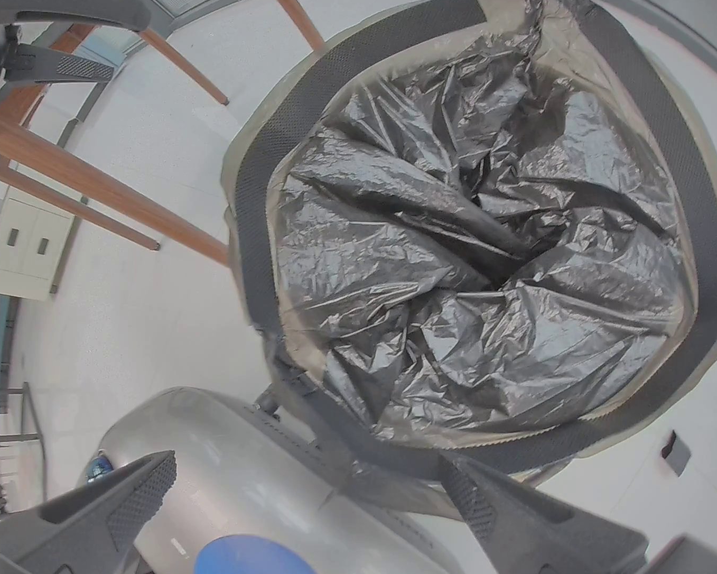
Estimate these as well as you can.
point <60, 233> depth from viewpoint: 787 mm
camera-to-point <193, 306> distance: 478 mm
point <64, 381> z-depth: 631 mm
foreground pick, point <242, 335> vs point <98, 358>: point <242, 335>
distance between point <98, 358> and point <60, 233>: 765 mm
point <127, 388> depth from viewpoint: 497 mm
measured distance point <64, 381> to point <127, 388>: 567 mm
